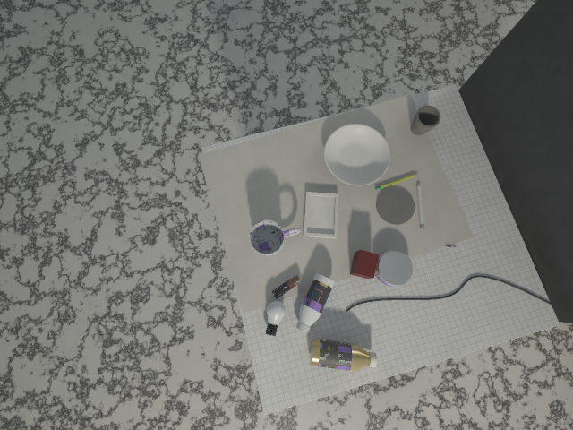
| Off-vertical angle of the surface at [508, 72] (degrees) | 0 degrees |
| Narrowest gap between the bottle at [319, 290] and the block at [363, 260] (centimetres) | 4.5 cm |
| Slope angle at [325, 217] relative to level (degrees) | 0 degrees |
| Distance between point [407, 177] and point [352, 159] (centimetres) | 14.8 cm |
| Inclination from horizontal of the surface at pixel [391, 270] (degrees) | 0 degrees |
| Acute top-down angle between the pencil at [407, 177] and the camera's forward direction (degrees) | 69 degrees |
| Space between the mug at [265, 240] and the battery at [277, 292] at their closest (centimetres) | 6.7 cm |
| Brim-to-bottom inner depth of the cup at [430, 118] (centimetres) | 6.0 cm |
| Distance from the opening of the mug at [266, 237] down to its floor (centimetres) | 7.6 cm |
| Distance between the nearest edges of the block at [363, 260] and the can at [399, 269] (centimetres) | 0.7 cm |
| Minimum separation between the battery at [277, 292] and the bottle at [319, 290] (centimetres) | 2.4 cm |
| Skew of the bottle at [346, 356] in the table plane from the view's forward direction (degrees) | 85 degrees |
